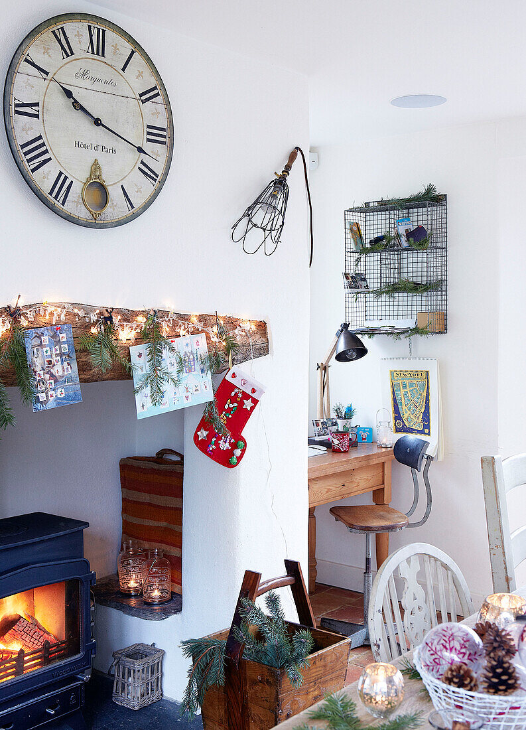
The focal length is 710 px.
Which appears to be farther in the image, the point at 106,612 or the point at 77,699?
the point at 106,612

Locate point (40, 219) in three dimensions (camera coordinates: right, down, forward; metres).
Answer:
(-0.63, -0.41, 2.02)

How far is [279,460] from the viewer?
2799 millimetres

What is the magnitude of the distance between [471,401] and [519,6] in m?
1.98

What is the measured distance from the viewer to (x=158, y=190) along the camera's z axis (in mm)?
2285

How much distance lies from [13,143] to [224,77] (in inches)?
36.9

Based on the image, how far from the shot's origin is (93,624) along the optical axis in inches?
103

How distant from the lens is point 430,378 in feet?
12.5

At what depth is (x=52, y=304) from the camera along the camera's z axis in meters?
2.02

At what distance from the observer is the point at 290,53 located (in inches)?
104

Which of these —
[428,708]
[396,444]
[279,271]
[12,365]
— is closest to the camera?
[428,708]

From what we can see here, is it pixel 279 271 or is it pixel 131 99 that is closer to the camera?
pixel 131 99

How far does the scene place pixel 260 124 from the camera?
268 centimetres

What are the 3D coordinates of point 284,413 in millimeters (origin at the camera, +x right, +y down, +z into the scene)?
(87, 193, 2816)

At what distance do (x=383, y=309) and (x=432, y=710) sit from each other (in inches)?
115

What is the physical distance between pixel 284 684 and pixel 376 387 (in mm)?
2267

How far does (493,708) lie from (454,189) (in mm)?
3101

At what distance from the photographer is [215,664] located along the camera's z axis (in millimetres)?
2051

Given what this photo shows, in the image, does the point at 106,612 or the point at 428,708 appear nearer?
the point at 428,708

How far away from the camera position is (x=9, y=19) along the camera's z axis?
1.91 metres

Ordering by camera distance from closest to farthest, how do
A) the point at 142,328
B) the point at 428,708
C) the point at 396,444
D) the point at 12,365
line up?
the point at 428,708 < the point at 12,365 < the point at 142,328 < the point at 396,444

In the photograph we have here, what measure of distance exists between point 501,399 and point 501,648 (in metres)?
2.64

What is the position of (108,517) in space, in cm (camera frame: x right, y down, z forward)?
(-71, 70, 326)
